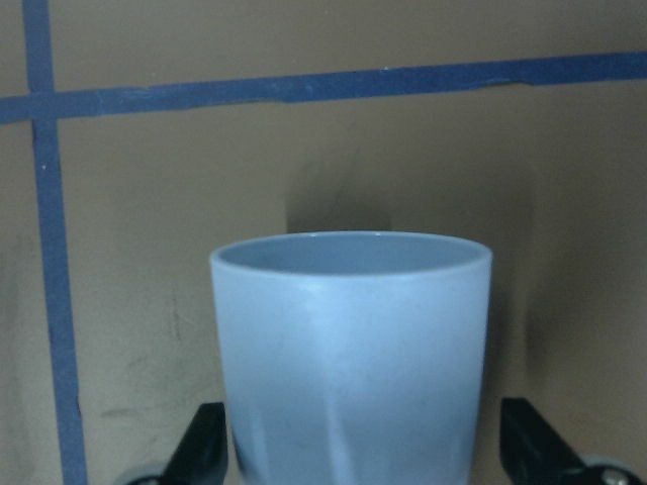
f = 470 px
Input: Is the point at (19, 342) nearer to the camera than the point at (470, 303), or the other way round?
Output: The point at (470, 303).
Input: Is the point at (385, 244) nearer to the camera than the point at (246, 407), or the other way round?
Output: The point at (246, 407).
Input: Is it more than 70 mm from the camera to the point at (84, 186)? Return a boolean.
Output: True
